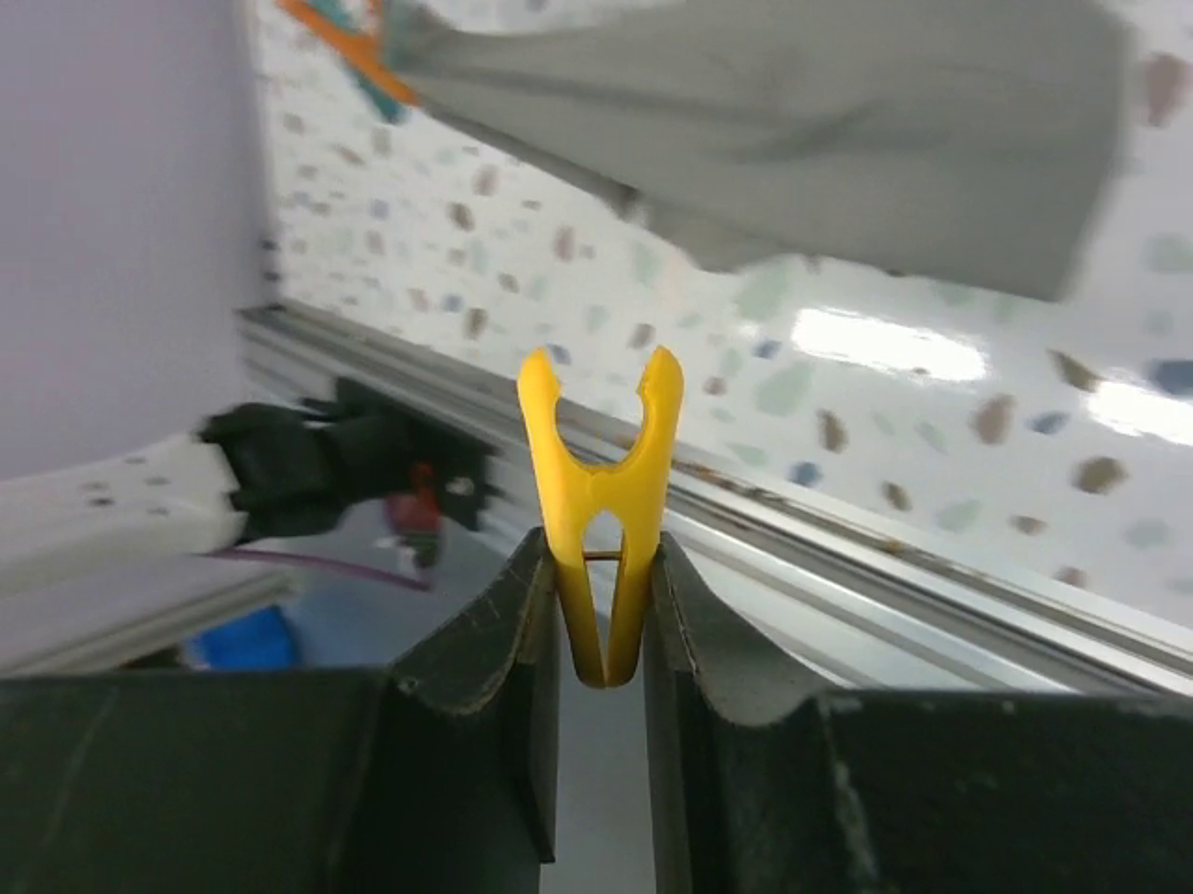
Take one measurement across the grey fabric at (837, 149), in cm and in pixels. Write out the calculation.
Actual span ≈ 21.2 cm
Edges: (507, 149), (1115, 149)
Span in the image = 1115 - 507 = 608 px
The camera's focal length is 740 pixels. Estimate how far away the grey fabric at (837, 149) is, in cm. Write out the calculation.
Depth = focal length × actual span / span in the image = 740 × 21.2 / 608 = 25.8 cm
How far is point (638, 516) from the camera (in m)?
0.12
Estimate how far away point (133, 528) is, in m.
0.40
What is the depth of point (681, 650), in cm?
8.4
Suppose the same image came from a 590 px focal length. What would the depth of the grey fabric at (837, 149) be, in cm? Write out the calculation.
Depth = focal length × actual span / span in the image = 590 × 21.2 / 608 = 20.6 cm
